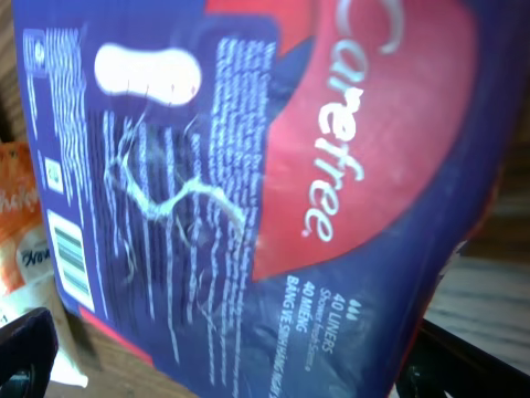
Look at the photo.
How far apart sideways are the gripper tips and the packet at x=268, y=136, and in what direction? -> 9 millimetres to the right
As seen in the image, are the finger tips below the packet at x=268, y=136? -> yes
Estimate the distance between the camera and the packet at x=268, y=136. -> 62 millimetres
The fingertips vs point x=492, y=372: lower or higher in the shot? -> higher
